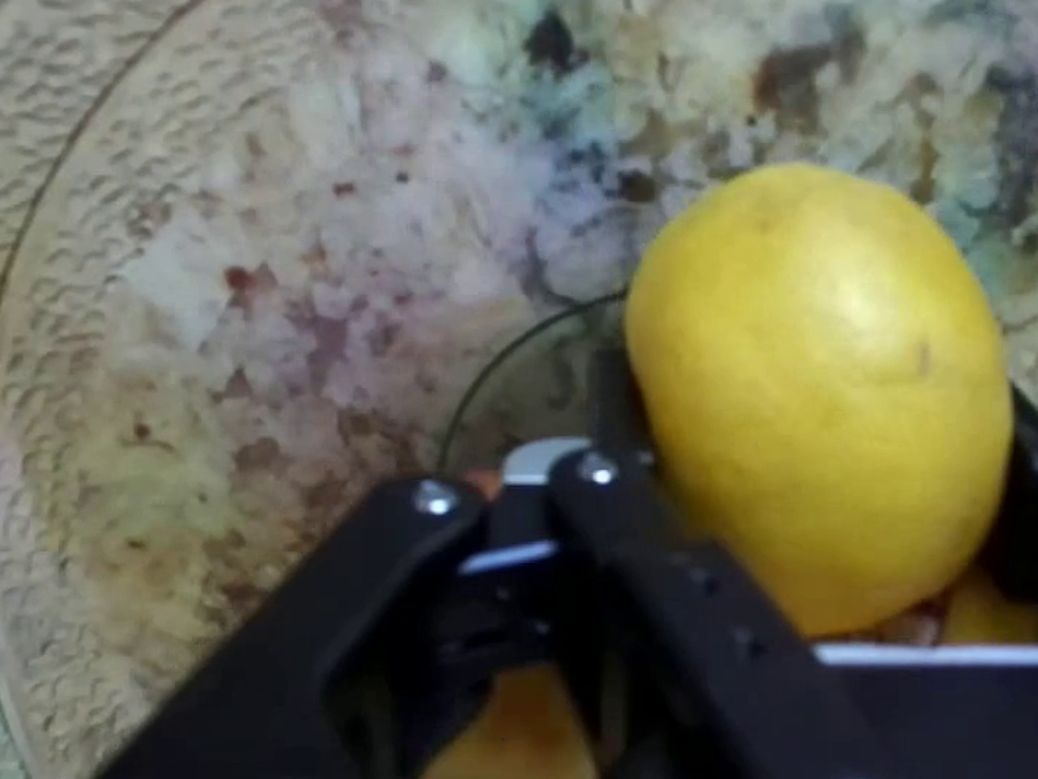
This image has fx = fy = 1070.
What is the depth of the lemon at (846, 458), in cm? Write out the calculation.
True size: about 6.3 cm
Edges: (765, 168), (891, 616)
Size in pixels = sqrt((891 - 765)^2 + (616 - 168)^2) = 465 px
Depth = focal length * true size / size in pixels = 1070 * 6.3 / 465 = 14.5 cm
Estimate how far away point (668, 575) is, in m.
0.098
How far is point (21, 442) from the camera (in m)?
0.205
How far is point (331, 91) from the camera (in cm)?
18.2
